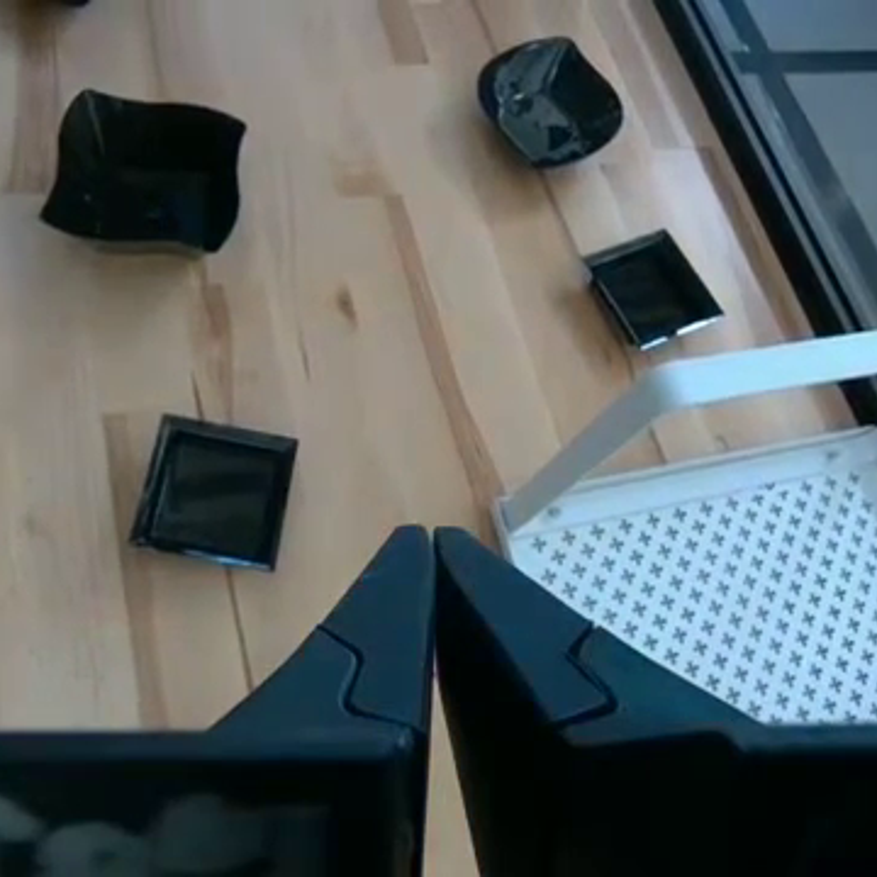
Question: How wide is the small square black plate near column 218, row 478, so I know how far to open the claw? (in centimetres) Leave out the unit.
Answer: 6.0

